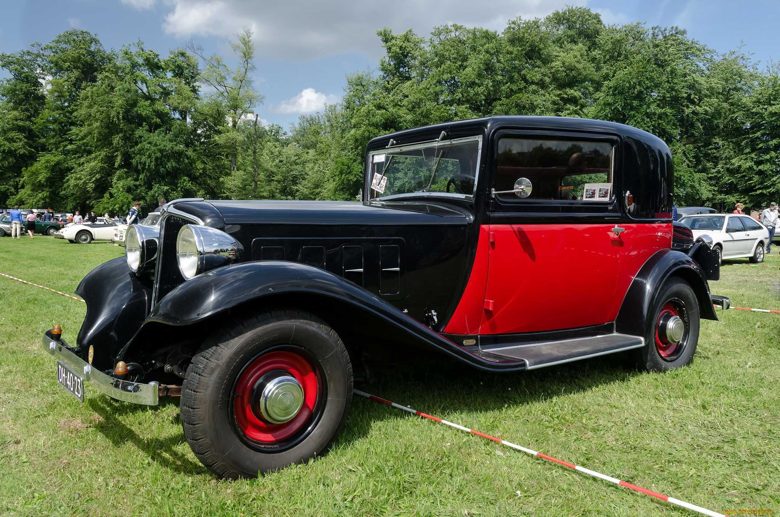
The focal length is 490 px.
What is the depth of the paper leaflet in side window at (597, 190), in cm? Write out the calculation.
Edge pixels: (583, 191), (611, 191)
Physical size: about 22.5 cm
Size in the image = 611 - 583 = 28 px
Depth = focal length * physical size / size in the image = 490 * 22.5 / 28 = 393.8 cm
